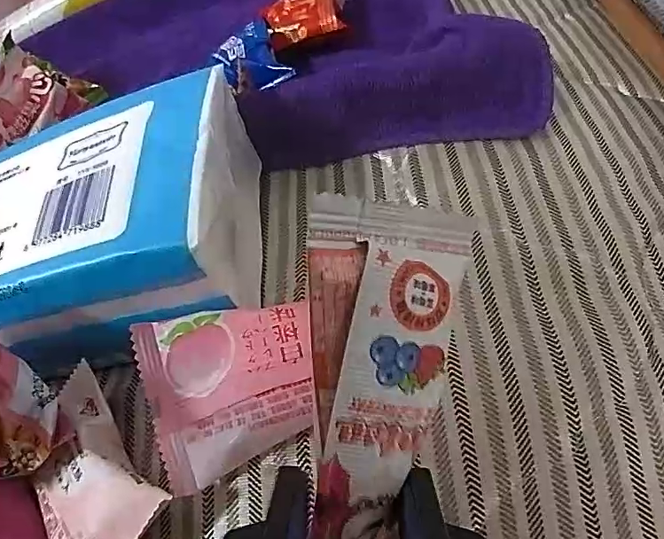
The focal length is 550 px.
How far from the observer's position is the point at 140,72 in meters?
0.323

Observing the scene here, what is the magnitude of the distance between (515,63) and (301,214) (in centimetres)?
10.6

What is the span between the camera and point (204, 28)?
13.21 inches

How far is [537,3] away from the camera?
28.2cm

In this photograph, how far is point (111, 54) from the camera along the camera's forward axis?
0.355m

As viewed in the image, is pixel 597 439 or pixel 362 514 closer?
pixel 362 514

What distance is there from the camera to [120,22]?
35.6 cm

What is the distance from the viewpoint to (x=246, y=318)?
159 mm

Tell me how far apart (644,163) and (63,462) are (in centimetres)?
24.1

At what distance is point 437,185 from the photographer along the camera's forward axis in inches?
8.20

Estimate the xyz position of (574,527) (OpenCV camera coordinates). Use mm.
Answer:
(66, 69, 126)

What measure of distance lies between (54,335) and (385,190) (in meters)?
0.134

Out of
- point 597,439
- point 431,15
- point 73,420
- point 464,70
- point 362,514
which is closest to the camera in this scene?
point 362,514

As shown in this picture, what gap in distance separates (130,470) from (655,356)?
17.2cm

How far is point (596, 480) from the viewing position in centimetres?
13.1

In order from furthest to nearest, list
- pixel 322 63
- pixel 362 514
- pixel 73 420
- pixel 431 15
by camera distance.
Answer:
pixel 322 63
pixel 431 15
pixel 73 420
pixel 362 514

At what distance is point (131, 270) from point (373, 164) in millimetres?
114

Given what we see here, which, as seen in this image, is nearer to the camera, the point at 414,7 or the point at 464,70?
the point at 464,70

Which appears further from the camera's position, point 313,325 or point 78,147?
point 78,147

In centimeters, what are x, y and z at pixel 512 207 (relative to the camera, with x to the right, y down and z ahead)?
(6.6, -2.4, 19.4)

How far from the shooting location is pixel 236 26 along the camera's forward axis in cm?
32.2

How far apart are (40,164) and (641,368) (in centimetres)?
21.8

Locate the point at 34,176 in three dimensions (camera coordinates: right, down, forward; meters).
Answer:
(-0.109, -0.037, 0.179)
